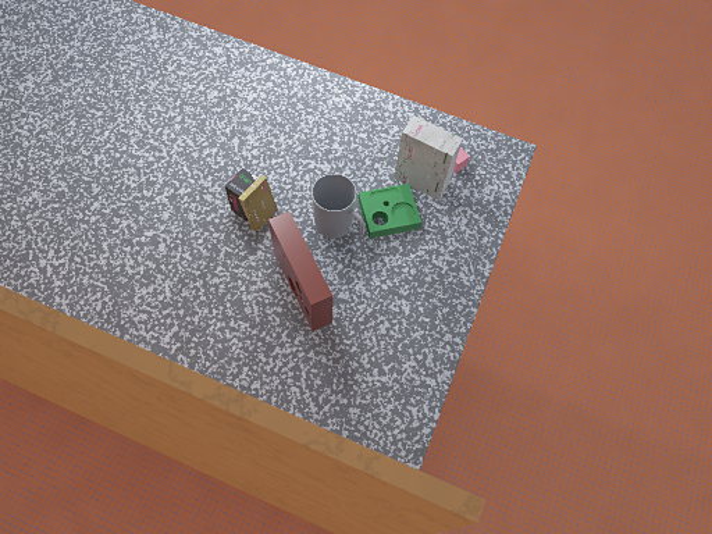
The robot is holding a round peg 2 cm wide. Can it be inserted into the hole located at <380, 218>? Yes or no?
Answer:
yes
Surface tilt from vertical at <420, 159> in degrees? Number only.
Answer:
0
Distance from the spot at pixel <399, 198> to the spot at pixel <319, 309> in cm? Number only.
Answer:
34
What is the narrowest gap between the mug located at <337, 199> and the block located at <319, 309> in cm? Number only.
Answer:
6
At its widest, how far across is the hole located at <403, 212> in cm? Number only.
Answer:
5
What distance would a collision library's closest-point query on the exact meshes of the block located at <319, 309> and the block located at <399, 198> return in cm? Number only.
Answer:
15
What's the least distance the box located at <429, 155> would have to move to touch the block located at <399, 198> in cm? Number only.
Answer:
1
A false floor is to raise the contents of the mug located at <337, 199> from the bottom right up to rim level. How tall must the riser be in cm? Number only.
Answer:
12
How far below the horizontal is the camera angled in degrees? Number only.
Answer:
64
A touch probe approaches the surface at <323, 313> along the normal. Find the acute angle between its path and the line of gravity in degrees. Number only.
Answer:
90
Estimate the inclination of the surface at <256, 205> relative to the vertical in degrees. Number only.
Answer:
12
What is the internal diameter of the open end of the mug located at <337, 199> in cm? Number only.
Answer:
9
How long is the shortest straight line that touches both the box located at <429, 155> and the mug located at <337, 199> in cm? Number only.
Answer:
13
